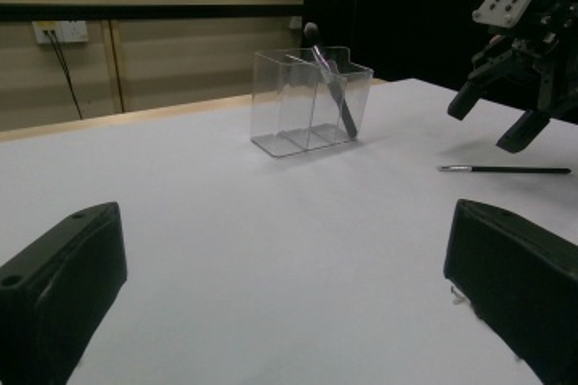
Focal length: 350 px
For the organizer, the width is 13.0 cm.
